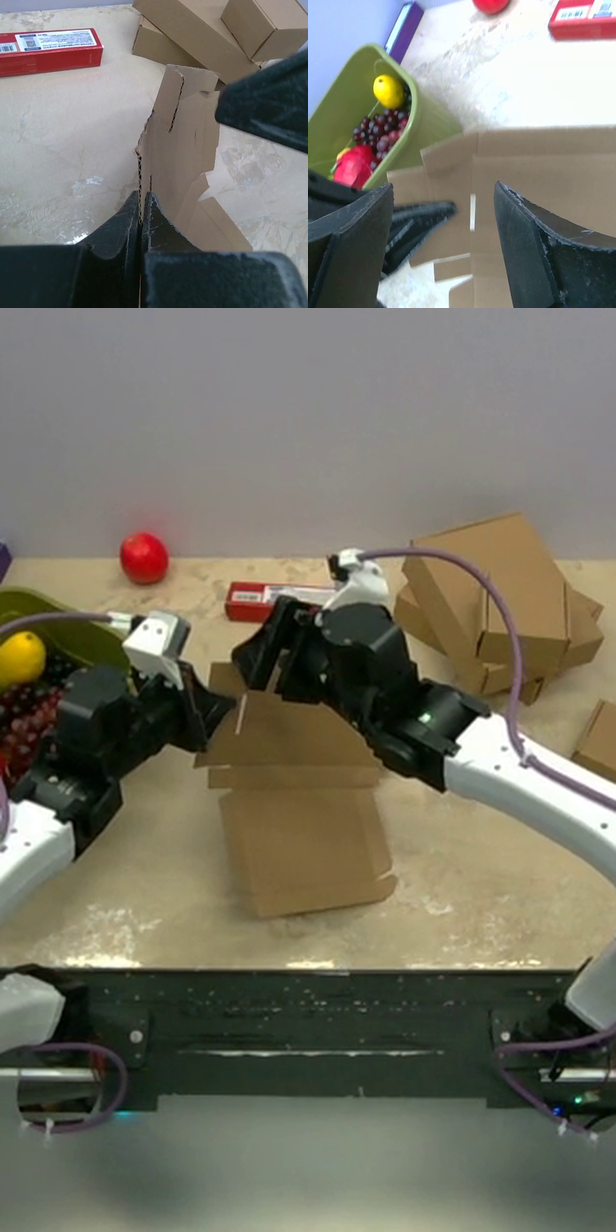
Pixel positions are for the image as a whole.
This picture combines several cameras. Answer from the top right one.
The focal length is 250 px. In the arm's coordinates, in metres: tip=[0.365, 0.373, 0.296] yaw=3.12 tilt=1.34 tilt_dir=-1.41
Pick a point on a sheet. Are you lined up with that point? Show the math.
Sheet: pixel (542, 173)
Going straight down, the gripper lands at: (560, 232)
Offset right in the picture ≈ 0.039 m (measured parallel to the ground, though from here the point appears left of the landing spot)
Offset up in the picture ≈ 0.022 m
Picture right, in the arm's axes = (cos(yaw), sin(yaw)) = (cos(3.12), sin(3.12)) = (-1.000, 0.022)
Picture up, in the arm's axes = (-sin(yaw), cos(yaw)) = (-0.022, -1.000)
Move = offset right × picture right + offset up × picture up = 0.039 × (-1.000, 0.022) + 0.022 × (-0.022, -1.000) = (-0.039, -0.021) m
New position = tip + move = (0.365, 0.373) + (-0.039, -0.021) = (0.326, 0.352) m
Length of the move = √((-0.039)² + (-0.021)²) = 0.044 m
Lined up (within 0.02 m)? 0.044 ≥ 0.02, so no
